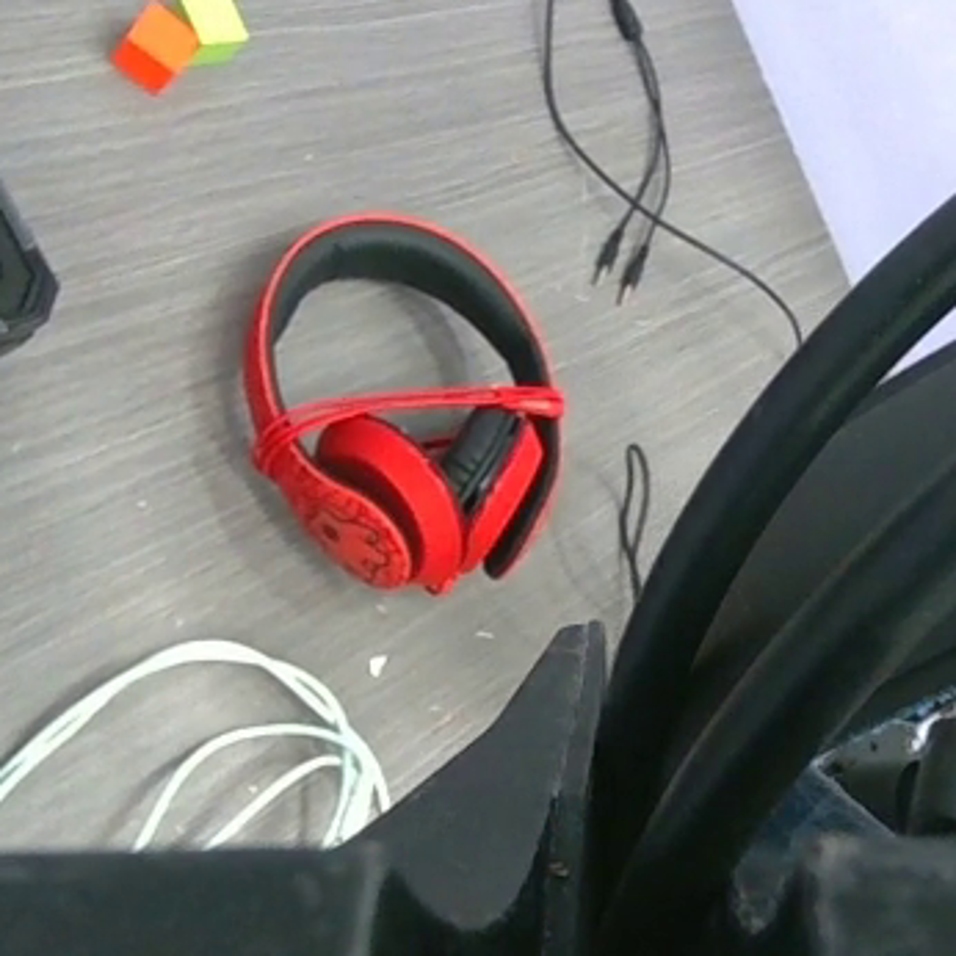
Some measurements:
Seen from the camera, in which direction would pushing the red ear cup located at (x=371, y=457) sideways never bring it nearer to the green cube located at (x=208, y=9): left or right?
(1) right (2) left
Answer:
1
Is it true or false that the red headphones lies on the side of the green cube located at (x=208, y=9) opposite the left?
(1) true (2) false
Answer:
1
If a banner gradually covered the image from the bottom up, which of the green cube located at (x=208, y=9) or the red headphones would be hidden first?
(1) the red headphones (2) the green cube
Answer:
1
